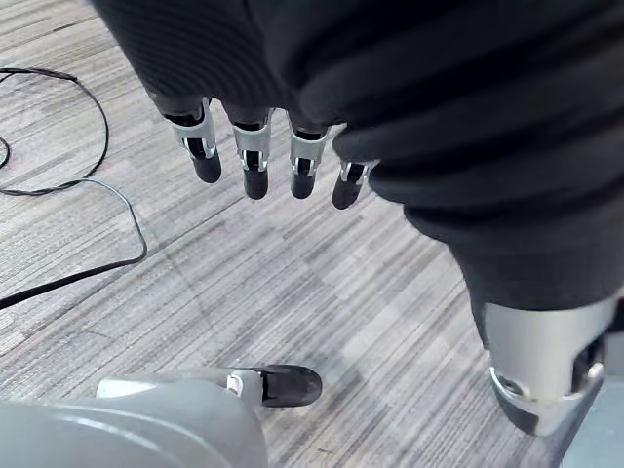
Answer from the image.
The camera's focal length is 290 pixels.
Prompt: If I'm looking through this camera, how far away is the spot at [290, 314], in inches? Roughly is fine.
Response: 22 in

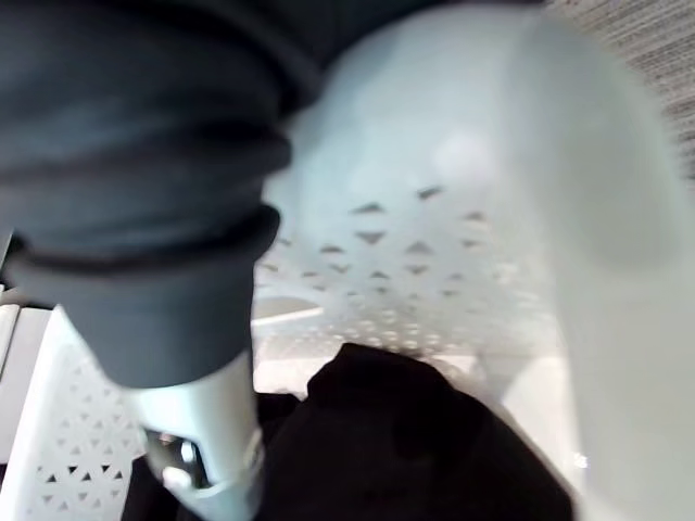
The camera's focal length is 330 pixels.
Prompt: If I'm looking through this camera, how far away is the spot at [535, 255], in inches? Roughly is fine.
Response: 4 in

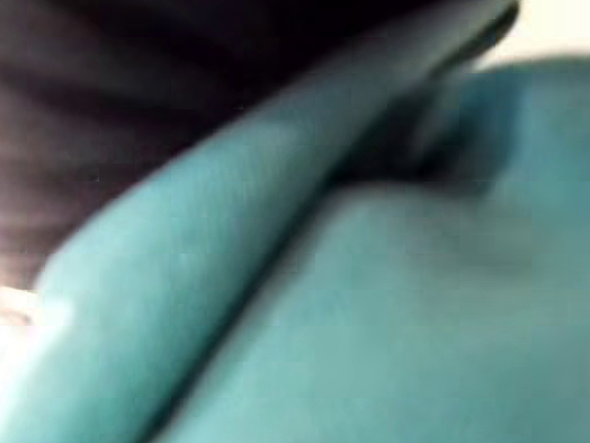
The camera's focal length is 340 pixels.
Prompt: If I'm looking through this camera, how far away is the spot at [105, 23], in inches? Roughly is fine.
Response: 2 in

